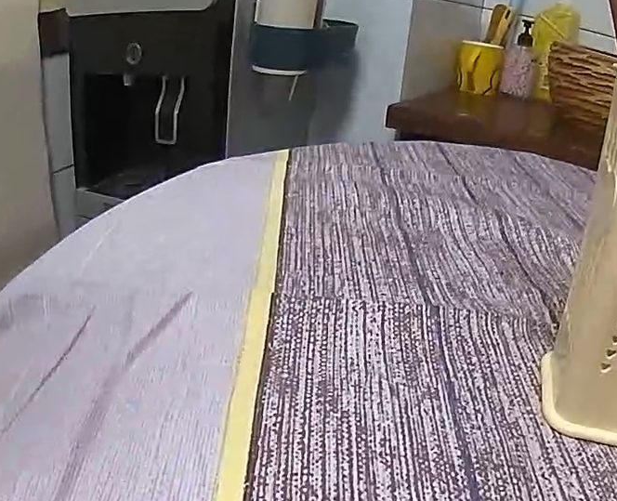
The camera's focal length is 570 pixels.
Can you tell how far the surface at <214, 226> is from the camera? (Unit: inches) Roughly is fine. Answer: Roughly 15in
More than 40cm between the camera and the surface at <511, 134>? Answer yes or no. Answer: Yes
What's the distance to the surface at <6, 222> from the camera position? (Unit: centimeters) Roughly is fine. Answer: Roughly 85cm
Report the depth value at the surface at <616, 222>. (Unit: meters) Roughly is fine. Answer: Roughly 0.18m
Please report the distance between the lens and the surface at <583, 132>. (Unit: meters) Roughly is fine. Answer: Roughly 0.81m
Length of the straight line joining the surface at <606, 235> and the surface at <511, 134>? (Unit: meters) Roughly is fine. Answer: Roughly 0.63m
